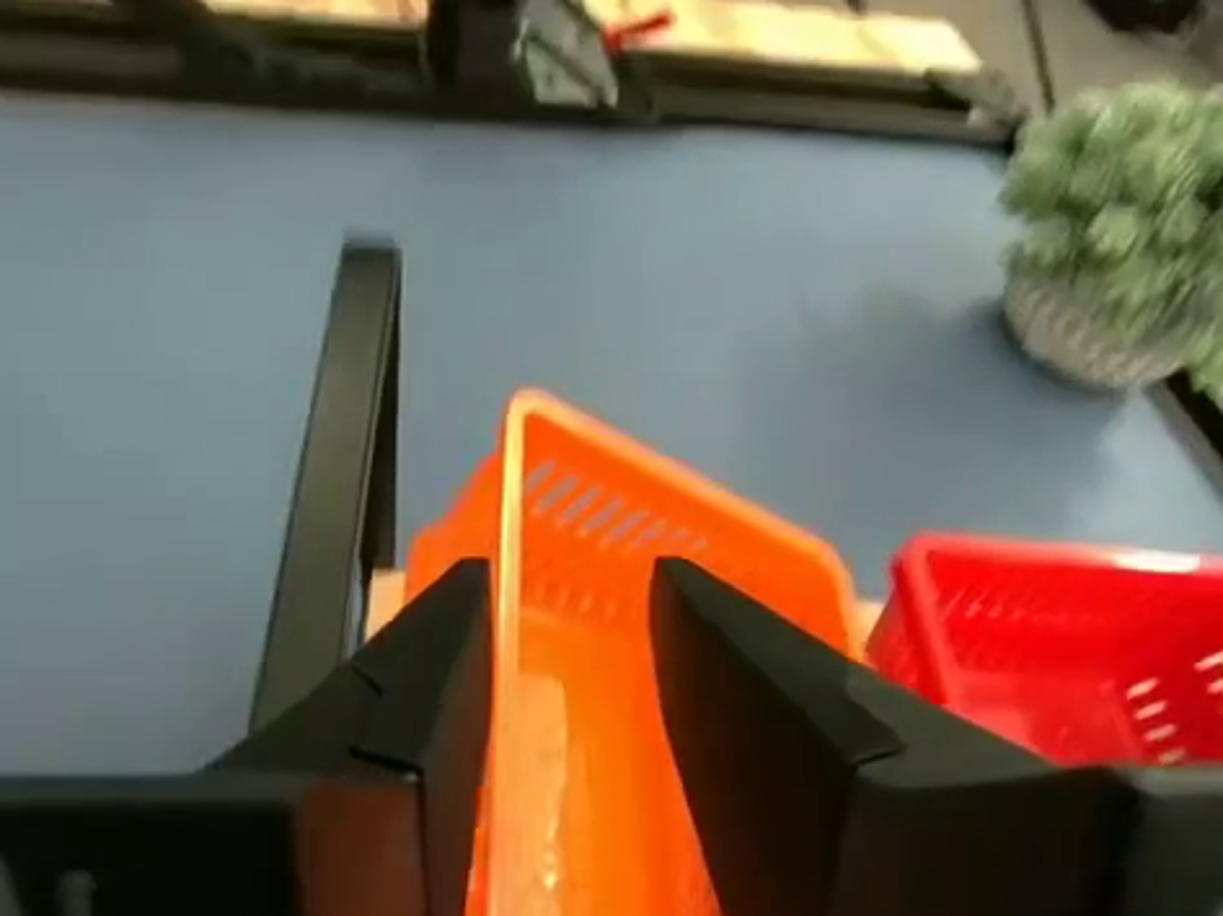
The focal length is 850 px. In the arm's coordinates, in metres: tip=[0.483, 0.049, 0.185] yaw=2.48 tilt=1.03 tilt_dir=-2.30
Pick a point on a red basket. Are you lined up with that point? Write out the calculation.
Red basket: pixel (1123, 655)
Spot straight below the gripper: (477, 904)
Offset right in the picture ≈ 0.194 m
Offset up in the picture ≈ 0.062 m
Picture right, in the arm's axes = (cos(yaw), sin(yaw)) = (cos(2.48), sin(2.48)) = (-0.789, 0.614)
Picture up, in the arm's axes = (-sin(yaw), cos(yaw)) = (-0.614, -0.789)
Move = offset right · picture right + offset up · picture up = 0.194 · (-0.789, 0.614) + 0.062 · (-0.614, -0.789) = (-0.191, 0.070) m
Target = tip + move = (0.483, 0.049) + (-0.191, 0.070) = (0.292, 0.119) m
Length of the move = √((-0.191)² + 0.070²) = 0.203 m
Lined up (within 0.02 m)? 0.203 ≥ 0.02, so no
